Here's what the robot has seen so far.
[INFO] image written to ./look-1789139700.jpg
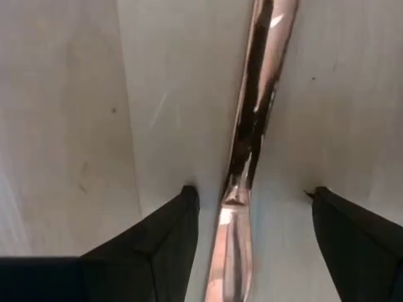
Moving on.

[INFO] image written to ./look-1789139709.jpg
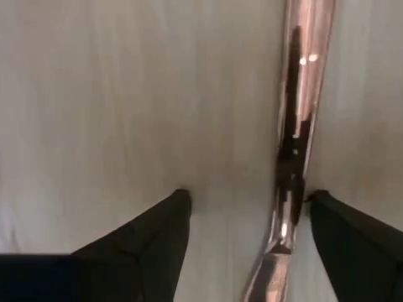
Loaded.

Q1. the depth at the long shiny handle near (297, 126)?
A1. About 7.9 centimeters.

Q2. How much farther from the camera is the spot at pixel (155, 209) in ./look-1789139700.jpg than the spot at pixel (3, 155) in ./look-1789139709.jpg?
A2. 2.2 centimeters.

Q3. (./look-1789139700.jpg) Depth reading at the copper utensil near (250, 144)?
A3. About 10.2 centimeters.

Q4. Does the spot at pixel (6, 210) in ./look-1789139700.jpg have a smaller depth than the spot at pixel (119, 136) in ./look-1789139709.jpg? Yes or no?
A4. No.

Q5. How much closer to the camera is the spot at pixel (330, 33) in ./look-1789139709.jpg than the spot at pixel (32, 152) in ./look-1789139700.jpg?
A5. 3.7 centimeters.

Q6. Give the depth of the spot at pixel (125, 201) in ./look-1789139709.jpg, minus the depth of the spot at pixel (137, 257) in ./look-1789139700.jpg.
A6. 3.6 centimeters.

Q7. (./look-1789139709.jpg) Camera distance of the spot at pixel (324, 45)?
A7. About 7.3 centimeters.

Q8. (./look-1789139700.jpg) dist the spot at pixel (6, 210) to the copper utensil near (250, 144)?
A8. About 10.2 centimeters.

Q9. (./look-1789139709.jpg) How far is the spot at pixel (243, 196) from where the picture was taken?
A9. About 8.8 centimeters.

